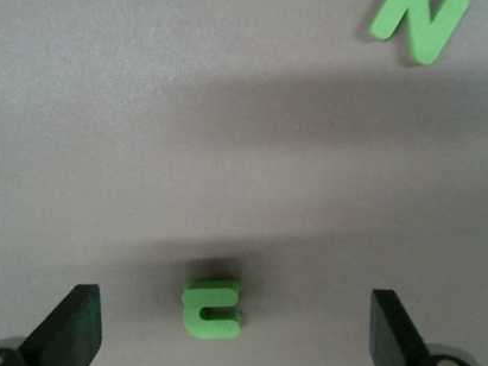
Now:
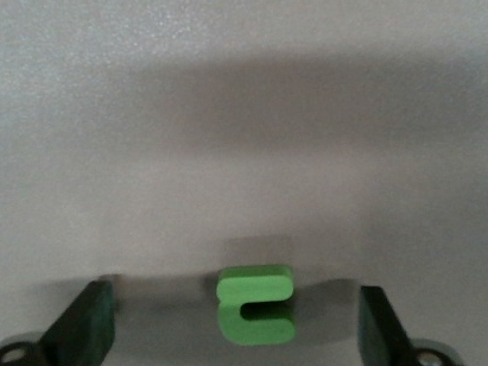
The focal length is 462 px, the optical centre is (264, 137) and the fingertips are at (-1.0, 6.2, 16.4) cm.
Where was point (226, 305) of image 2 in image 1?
[189, 308]
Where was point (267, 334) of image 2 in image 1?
[219, 331]
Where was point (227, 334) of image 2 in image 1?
[189, 329]
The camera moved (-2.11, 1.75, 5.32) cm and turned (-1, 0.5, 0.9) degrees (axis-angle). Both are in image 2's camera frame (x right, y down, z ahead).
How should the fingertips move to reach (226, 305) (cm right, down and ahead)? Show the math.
In image 1: (189, 308)
Lens distortion: small
Corrected for the turn = (189, 308) rotated by (1, -0.5, -0.9) degrees = (188, 300)
Parallax in x = 188 − 226 = -38 px
Pixels from centre = 188 − 264 = -76 px
Depth = (focal length × move right − pixels from centre × move ahead) / parallax = (462 × (-2.11) − (-76) × 5.32) / (-38) = (-974.82 − (-404.32)) / (-38) = -570.5 / (-38) = 15.0 cm
Right of the camera = (x − centre x) × depth / focal length = (226 − 264) × 15.0 / 462 = -1.2 cm
Down from the camera = (y − centre y) × depth / focal length = (305 − 137) × 15.0 / 462 = 5.5 cm
From the fingertips = (right, down, depth) − fingertips = (-1.2, 5.5, 15.0) − (-1.0, 6.2, 16.4) = (-0.2, -0.7, -1.4) cm
Is that point where the fingertips would close? yes
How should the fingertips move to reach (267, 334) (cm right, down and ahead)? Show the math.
In image 1: (219, 331)
Lens distortion: small
Corrected for the turn = (219, 331) rotated by (1, -0.5, -0.9) degrees = (218, 322)
Parallax in x = 218 − 267 = -49 px
Pixels from centre = 218 − 264 = -46 px
Depth = (focal length × move right − pixels from centre × move ahead) / parallax = (462 × (-2.11) − (-46) × 5.32) / (-49) = (-974.82 − (-244.72)) / (-49) = -730.1 / (-49) = 14.9 cm
Right of the camera = (x − centre x) × depth / focal length = (267 − 264) × 14.9 / 462 = 0.1 cm
Down from the camera = (y − centre y) × depth / focal length = (334 − 137) × 14.9 / 462 = 6.4 cm
From the fingertips = (right, down, depth) − fingertips = (0.1, 6.4, 14.9) − (-1.0, 6.2, 16.4) = (1.1, 0.2, -1.5) cm
Is that point where the fingertips would close? yes
